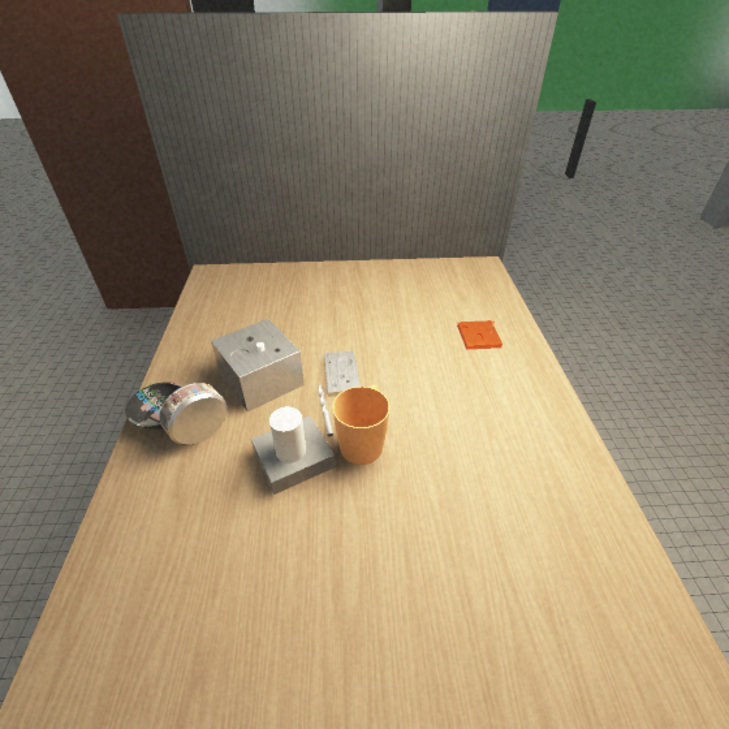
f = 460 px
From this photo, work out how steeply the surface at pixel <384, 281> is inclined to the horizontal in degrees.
0
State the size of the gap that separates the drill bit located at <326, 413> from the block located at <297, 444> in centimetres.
1.3
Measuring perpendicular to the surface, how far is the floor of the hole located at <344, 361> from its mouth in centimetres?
0.8
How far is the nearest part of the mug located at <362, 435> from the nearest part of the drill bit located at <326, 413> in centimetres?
1.5
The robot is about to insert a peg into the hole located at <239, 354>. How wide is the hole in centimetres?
2.9
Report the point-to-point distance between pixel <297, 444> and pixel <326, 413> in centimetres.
11.3
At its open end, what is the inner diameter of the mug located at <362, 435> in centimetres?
7.1
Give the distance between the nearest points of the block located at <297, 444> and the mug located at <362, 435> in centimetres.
1.3
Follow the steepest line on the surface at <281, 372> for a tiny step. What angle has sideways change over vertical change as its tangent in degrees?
0
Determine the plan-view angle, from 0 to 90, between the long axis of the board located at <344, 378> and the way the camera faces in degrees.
7
